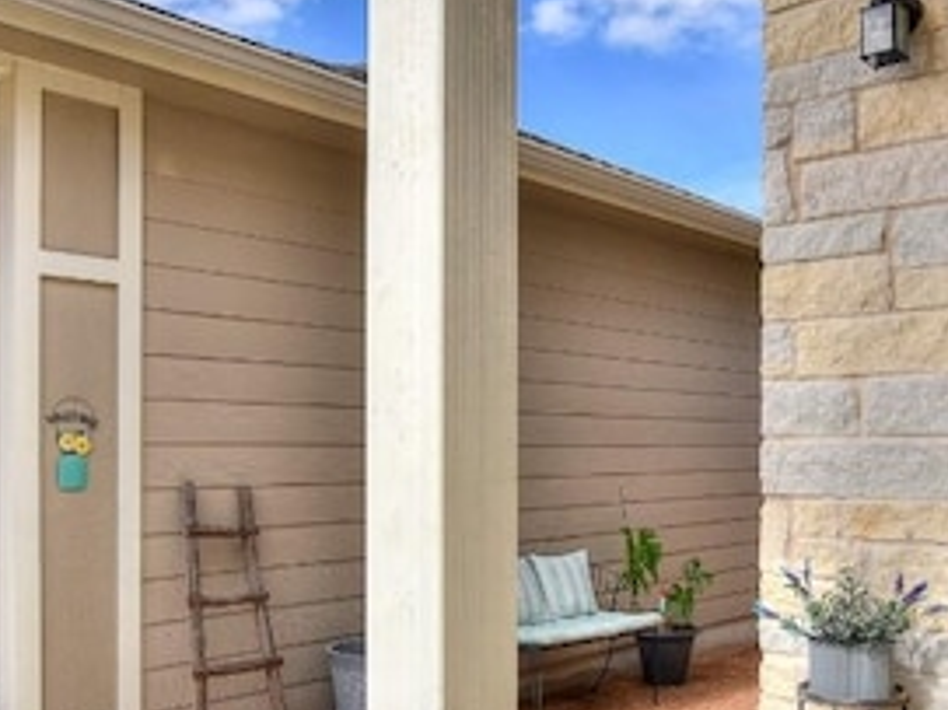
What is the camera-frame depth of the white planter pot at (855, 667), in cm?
275.8
